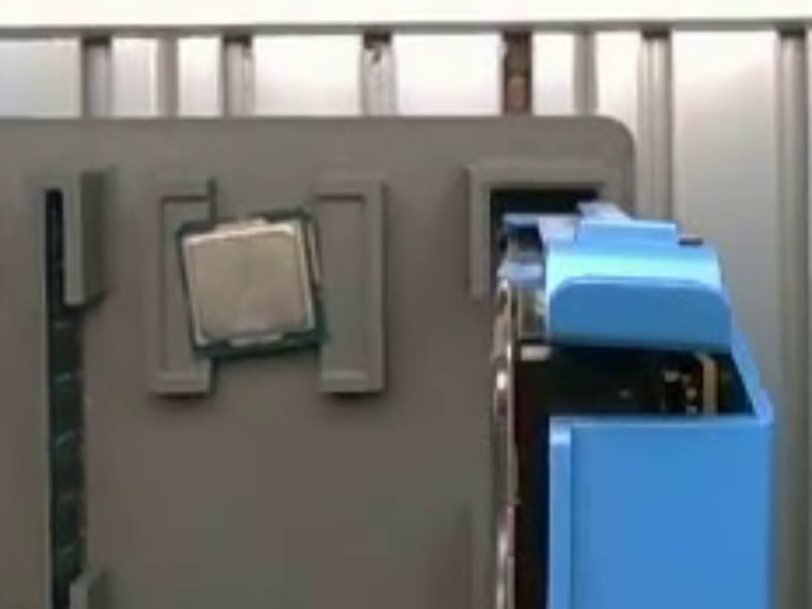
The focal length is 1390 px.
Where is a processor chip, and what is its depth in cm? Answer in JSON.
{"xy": [250, 267], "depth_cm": 37.7}
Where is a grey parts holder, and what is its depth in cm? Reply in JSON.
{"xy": [159, 530], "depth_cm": 39.1}
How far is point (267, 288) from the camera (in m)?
0.38
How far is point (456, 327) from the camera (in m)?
0.39
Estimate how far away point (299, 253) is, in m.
0.38
